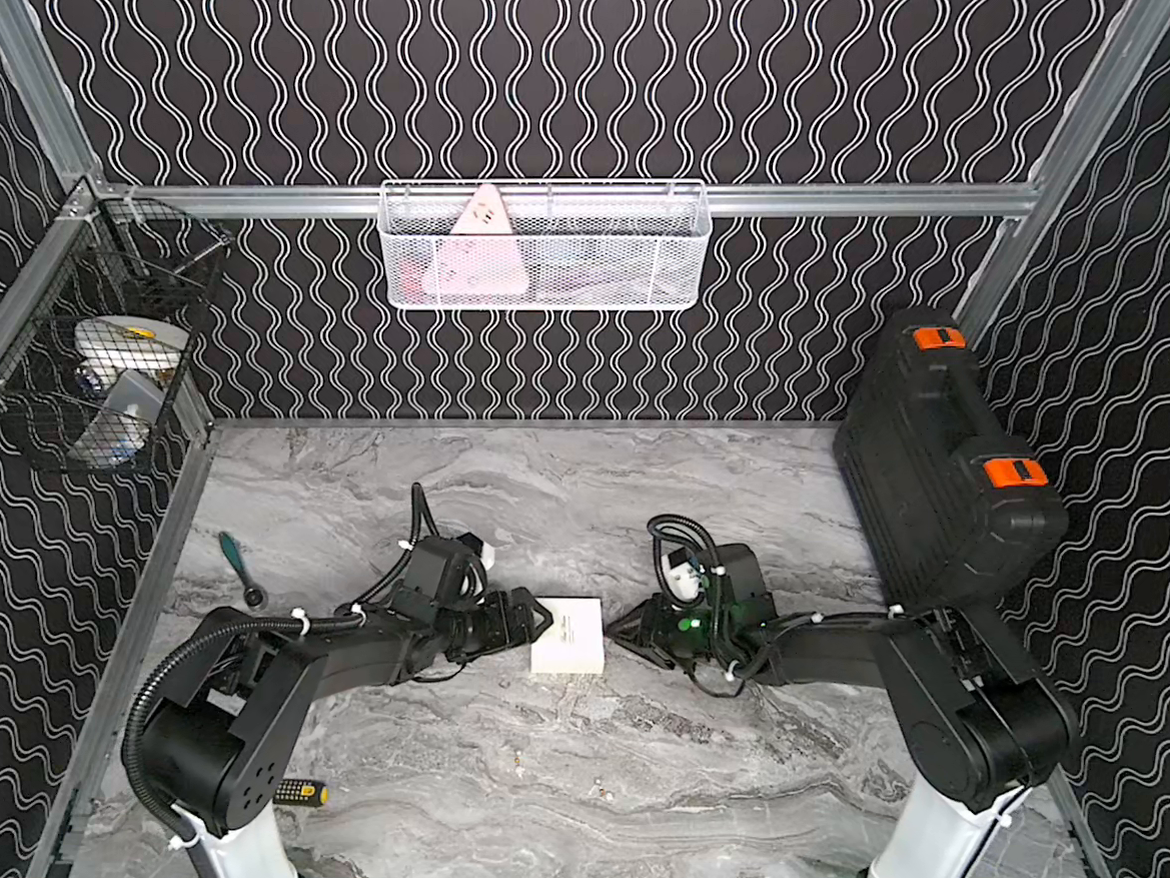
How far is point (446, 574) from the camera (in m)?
0.778
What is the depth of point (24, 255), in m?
0.835
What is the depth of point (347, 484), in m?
1.153
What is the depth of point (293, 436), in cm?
121.3
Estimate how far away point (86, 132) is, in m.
0.898
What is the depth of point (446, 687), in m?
0.946
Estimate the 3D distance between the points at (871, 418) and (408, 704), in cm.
74.7
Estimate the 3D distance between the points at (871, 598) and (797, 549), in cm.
11.7
